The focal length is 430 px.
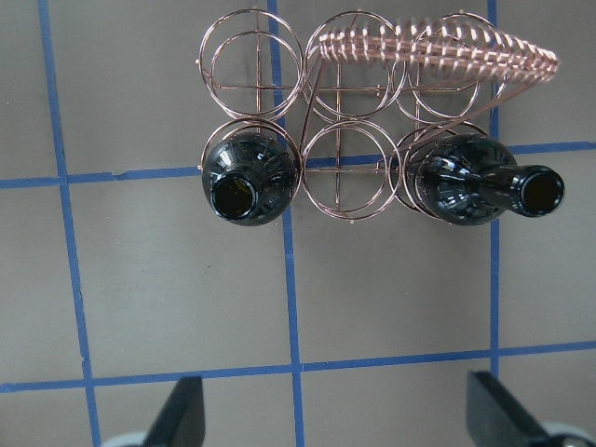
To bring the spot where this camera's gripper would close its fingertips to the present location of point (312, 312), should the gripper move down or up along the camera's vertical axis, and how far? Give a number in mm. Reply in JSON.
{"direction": "down", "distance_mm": 47}

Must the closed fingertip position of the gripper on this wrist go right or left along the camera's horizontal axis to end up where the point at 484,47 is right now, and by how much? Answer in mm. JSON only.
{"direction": "right", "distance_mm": 55}

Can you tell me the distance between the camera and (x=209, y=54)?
0.463 meters

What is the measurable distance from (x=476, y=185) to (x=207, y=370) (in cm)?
37.4

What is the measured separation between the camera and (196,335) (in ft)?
1.647

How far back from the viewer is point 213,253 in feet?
1.609

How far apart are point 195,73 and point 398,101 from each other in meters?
0.223

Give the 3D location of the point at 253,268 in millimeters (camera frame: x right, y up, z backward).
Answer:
(-57, -55, -494)

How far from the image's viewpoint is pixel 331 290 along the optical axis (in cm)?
49.9

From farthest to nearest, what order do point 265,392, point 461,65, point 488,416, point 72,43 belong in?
point 265,392 → point 72,43 → point 461,65 → point 488,416

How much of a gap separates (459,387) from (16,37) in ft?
2.092

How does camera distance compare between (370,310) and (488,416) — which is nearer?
(488,416)

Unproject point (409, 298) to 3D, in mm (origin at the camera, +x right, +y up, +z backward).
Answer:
(123, -91, -503)

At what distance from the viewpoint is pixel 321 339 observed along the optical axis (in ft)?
1.661

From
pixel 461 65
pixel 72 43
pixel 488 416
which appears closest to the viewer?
pixel 488 416

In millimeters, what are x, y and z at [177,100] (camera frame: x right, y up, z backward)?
(-137, 131, -468)

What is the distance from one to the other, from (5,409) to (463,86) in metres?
0.650

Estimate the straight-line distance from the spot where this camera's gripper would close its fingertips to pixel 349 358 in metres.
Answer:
0.369

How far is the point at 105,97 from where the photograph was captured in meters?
0.465

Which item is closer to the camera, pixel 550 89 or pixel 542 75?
pixel 542 75

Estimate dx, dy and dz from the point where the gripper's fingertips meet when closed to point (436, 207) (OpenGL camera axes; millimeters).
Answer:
(92, 70, -174)

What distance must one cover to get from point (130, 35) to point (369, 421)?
518 mm

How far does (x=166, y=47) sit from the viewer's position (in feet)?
1.511

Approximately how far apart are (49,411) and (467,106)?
23.59 inches

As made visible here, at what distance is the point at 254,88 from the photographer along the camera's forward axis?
468 mm

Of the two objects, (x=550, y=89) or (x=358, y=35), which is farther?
(x=550, y=89)

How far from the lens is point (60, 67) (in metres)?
0.460
